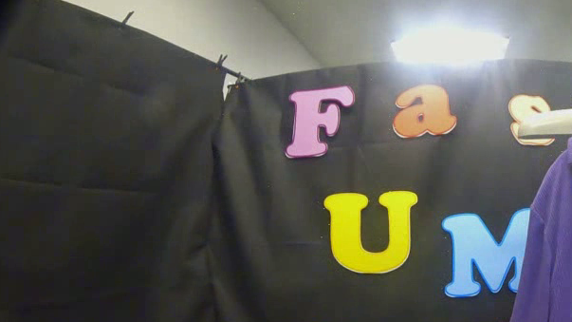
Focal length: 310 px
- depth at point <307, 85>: 126cm
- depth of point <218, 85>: 140cm
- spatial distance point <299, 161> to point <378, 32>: 232cm
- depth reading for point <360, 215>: 101cm
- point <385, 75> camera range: 116cm
